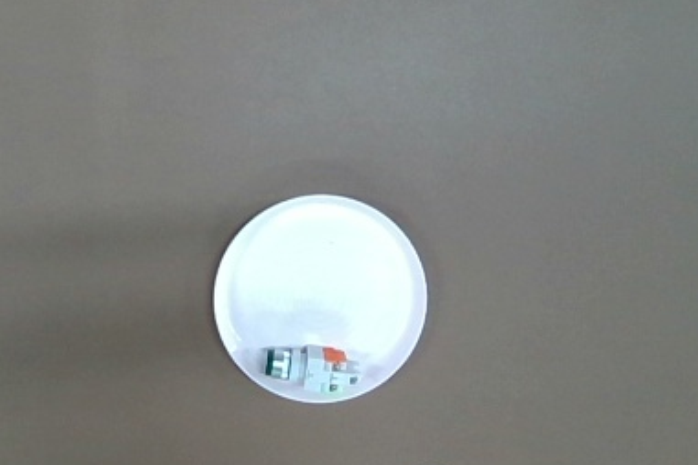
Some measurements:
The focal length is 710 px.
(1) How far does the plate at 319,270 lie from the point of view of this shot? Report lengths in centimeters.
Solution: Roughly 62.8 centimeters.
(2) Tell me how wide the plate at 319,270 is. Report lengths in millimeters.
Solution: My estimate is 186 millimeters.
